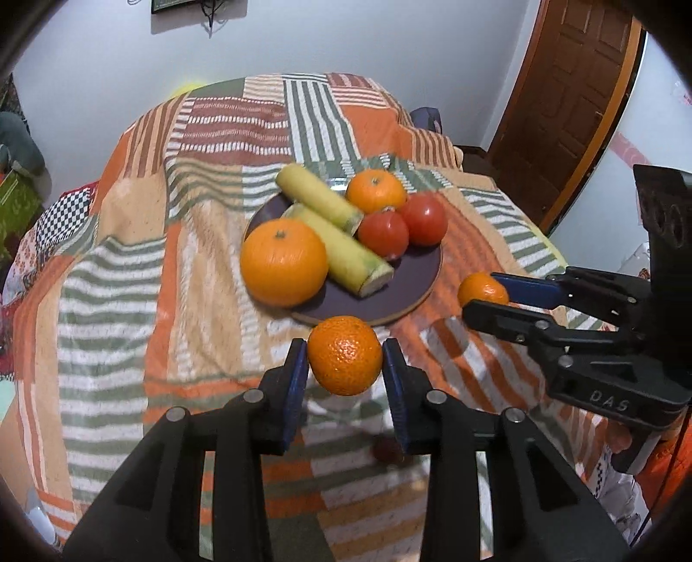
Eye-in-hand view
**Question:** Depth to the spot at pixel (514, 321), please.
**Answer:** That's 0.114 metres.

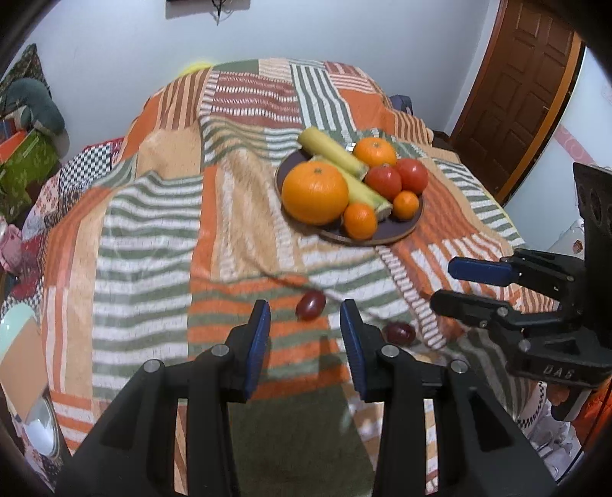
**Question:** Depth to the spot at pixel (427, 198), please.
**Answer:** That's 0.296 metres.

